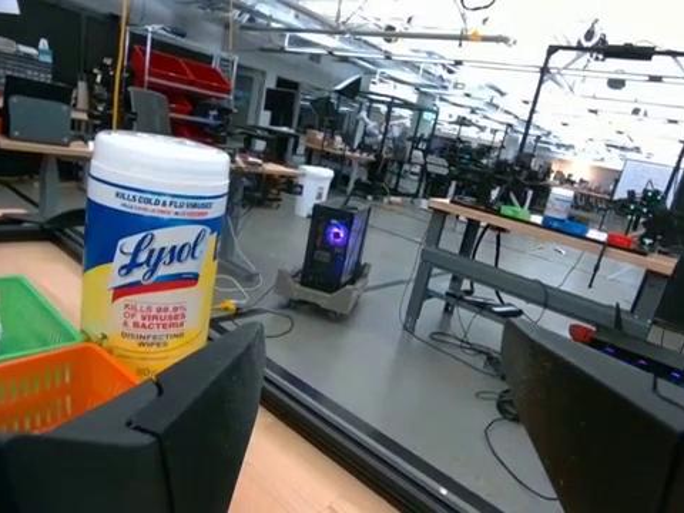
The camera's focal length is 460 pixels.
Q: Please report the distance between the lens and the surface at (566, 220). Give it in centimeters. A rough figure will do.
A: approximately 198 cm
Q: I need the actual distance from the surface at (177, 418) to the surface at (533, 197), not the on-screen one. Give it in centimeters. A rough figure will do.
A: approximately 232 cm
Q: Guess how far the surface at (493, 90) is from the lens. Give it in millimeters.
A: approximately 4602 mm
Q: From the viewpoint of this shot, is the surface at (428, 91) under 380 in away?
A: yes
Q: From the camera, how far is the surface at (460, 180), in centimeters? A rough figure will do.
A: approximately 222 cm
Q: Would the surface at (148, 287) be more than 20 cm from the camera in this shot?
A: yes
